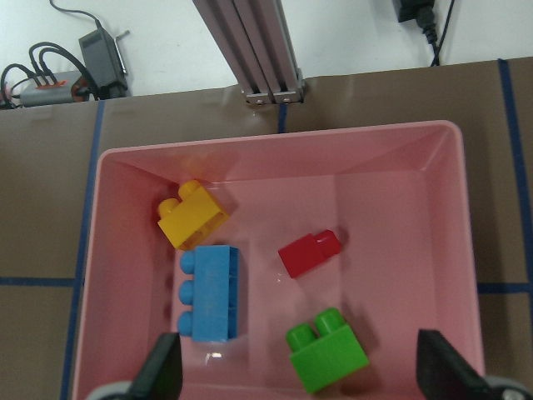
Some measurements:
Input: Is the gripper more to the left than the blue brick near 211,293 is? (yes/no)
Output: No.
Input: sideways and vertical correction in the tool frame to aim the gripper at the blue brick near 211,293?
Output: 0.069m to the left, 0.061m down.
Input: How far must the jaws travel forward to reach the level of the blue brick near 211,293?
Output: Roughly 0.222m.
